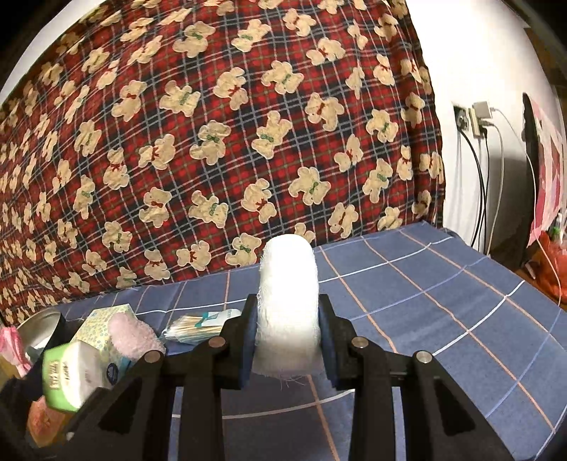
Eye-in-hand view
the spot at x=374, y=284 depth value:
290 mm
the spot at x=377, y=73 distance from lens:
315 mm
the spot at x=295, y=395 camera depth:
159 mm
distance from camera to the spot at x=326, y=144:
355 mm
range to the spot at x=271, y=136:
340 mm
